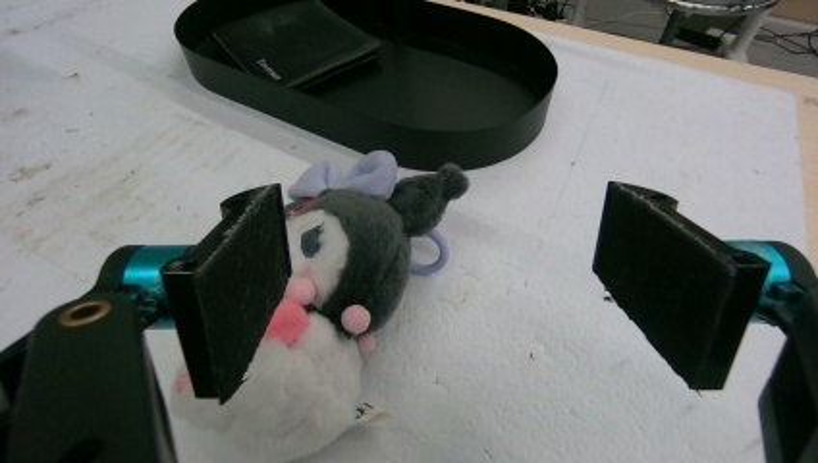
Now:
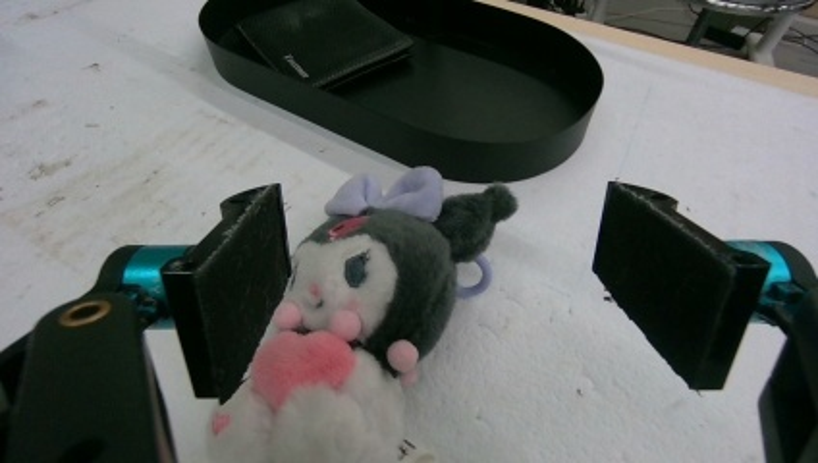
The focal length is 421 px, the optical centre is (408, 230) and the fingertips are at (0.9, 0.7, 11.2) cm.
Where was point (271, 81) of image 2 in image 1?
[245, 85]
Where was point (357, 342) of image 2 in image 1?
[312, 307]
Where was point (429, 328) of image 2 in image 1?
[382, 295]
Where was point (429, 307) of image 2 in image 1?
[380, 275]
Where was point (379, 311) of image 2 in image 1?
[332, 277]
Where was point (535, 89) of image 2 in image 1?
[497, 83]
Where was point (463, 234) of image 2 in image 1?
[414, 209]
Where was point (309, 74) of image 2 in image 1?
[281, 76]
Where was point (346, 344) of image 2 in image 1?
[301, 307]
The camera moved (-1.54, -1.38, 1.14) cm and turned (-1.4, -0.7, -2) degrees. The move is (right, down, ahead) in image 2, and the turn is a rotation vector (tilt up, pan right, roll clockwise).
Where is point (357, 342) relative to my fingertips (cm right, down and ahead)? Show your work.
In image 1: (312, 307)
Lens distortion: small
With the camera's turn undone = (312, 307) rotated by (1.4, 0.7, 2) degrees = (315, 293)
Shift in y = 293 − 342 = -49 px
Pixels from centre = 293 − 230 = 63 px
Depth = (focal length × move down − pixels from centre × move ahead) ÷ shift = (421 × (-1.38) − 63 × 1.14) ÷ (-49) = (-580.98 − 71.82) ÷ (-49) = -652.8 ÷ (-49) = 13.3 cm
Right of the camera = (x − centre x) × depth ÷ focal length = (357 − 408) × 13.3 ÷ 421 = -1.6 cm
Down from the camera = (y − centre y) × depth ÷ focal length = (342 − 230) × 13.3 ÷ 421 = 3.5 cm
Offset = (right, down, depth) − fingertips = (-1.6, 3.5, 13.3) − (0.9, 0.7, 11.2) = (-2.5, 2.8, 2.1) cm
Is that point where the fingertips would close? no
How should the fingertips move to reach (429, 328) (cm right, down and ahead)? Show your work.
In image 1: (382, 295)
Lens distortion: small
With the camera's turn undone = (382, 295) rotated by (1.4, 0.7, 2) degrees = (385, 284)
Shift in x = 385 − 429 = -44 px
Pixels from centre = 385 − 408 = -23 px
Depth = (focal length × move right − pixels from centre × move ahead) ÷ shift = (421 × (-1.54) − (-23) × 1.14) ÷ (-44) = (-648.34 − (-26.22)) ÷ (-44) = -622.12 ÷ (-44) = 14.1 cm
Right of the camera = (x − centre x) × depth ÷ focal length = (429 − 408) × 14.1 ÷ 421 = 0.7 cm
Down from the camera = (y − centre y) × depth ÷ focal length = (328 − 230) × 14.1 ÷ 421 = 3.3 cm
Offset = (right, down, depth) − fingertips = (0.7, 3.3, 14.1) − (0.9, 0.7, 11.2) = (-0.2, 2.6, 2.9) cm
Is that point where the fingertips would close? no
